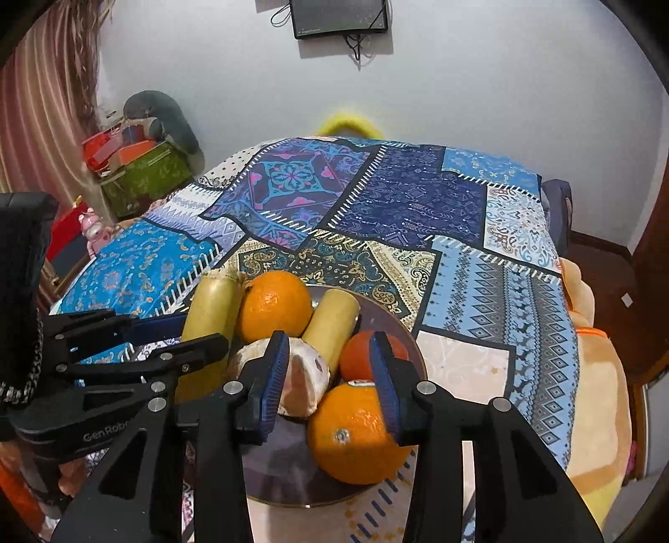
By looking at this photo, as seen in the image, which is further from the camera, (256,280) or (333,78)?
(333,78)

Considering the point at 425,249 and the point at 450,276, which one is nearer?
the point at 450,276

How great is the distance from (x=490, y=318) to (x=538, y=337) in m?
0.057

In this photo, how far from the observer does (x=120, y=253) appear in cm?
30.2

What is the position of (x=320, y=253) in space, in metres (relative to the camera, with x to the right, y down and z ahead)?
(-0.008, -0.027, 0.306)

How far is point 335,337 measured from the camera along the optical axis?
0.604 ft

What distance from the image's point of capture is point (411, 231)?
0.313 m

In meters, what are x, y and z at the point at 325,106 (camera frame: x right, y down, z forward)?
(-0.007, -0.785, 1.006)

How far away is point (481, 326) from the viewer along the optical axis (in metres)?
0.208

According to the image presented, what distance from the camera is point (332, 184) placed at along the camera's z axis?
1.315 feet

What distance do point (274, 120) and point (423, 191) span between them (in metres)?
1.075

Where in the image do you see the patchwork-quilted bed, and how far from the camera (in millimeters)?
(418, 196), 344 millimeters

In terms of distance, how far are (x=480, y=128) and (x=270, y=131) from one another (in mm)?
1020

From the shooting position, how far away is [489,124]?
84.1 cm

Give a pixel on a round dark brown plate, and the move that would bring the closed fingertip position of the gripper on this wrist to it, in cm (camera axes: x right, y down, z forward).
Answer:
(402,330), offset (6.0, 0.8, 7.5)

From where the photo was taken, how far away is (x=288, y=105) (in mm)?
1033

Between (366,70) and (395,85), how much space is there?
14.1cm

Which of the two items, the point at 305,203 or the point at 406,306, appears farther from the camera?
the point at 305,203

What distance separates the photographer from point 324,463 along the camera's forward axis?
0.117 m
